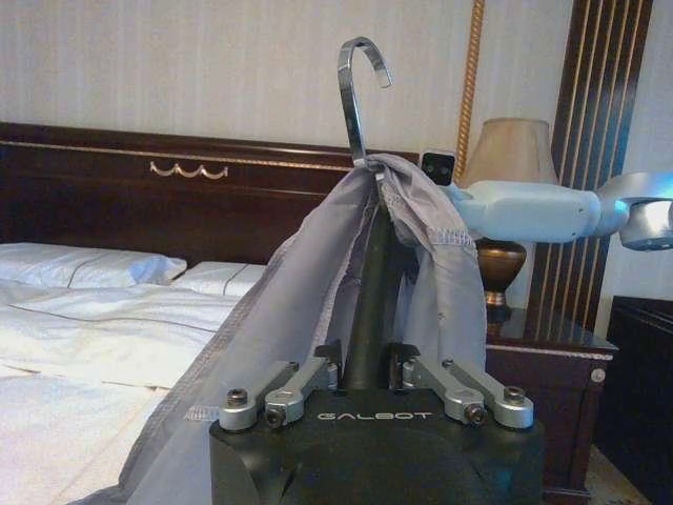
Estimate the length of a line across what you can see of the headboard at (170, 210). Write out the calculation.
True size ≈ 51.6 cm
Edges: (167, 254), (176, 135)
Size in pixels = sqrt((176 - 167)^2 + (254 - 135)^2) = 119 px
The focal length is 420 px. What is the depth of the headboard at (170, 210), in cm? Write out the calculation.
Depth = focal length * true size / size in pixels = 420 * 51.6 / 119 = 182.1 cm
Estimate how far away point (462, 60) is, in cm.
172.2
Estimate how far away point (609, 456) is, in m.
1.73
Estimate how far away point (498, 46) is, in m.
1.71
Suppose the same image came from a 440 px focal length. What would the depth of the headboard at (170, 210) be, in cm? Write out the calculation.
Depth = focal length * true size / size in pixels = 440 * 51.6 / 119 = 190.8 cm
